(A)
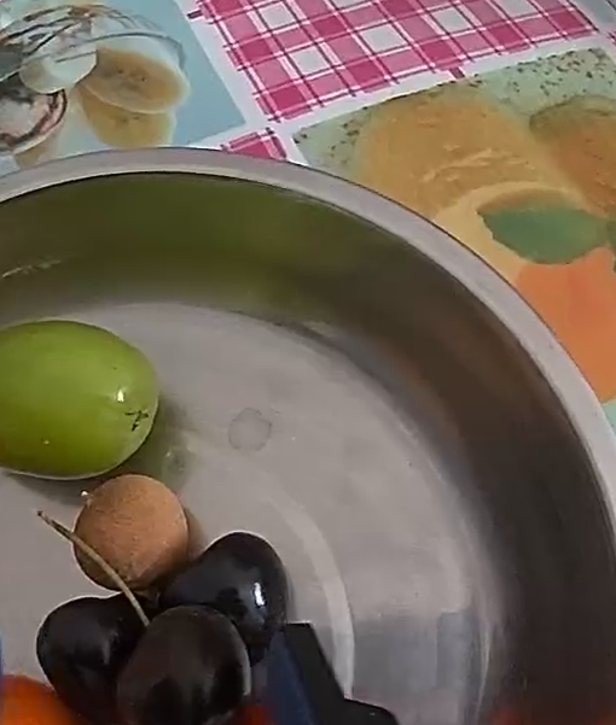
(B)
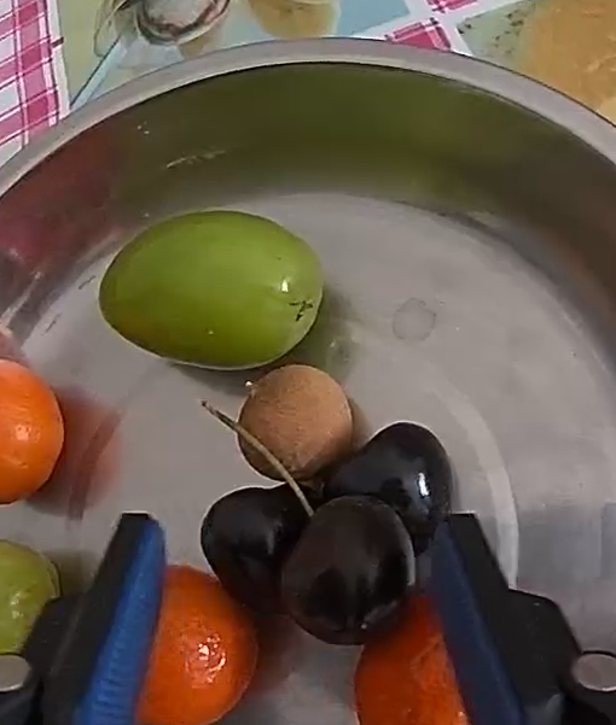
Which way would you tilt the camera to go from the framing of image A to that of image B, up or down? down
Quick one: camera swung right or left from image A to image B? left
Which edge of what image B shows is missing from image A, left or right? left
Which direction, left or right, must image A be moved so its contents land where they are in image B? right
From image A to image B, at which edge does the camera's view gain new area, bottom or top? bottom
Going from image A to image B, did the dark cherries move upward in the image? yes
